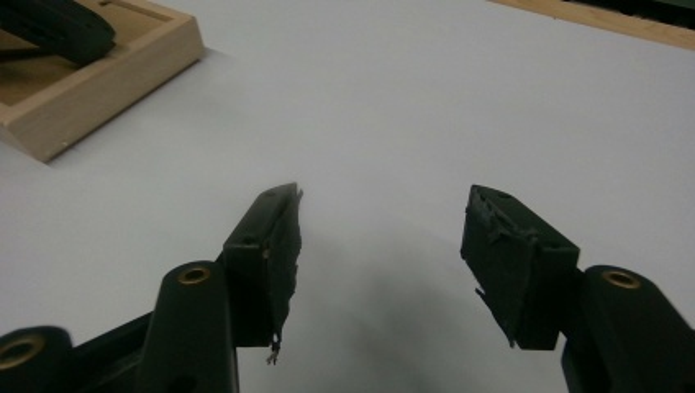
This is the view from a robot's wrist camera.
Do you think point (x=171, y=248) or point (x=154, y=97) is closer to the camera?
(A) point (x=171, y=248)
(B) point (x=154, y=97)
(A)
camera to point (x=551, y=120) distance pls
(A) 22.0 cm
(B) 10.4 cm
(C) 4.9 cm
(A)
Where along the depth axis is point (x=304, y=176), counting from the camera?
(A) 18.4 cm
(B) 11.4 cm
(A)
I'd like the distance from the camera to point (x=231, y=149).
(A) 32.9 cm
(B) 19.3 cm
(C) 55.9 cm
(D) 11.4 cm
(B)
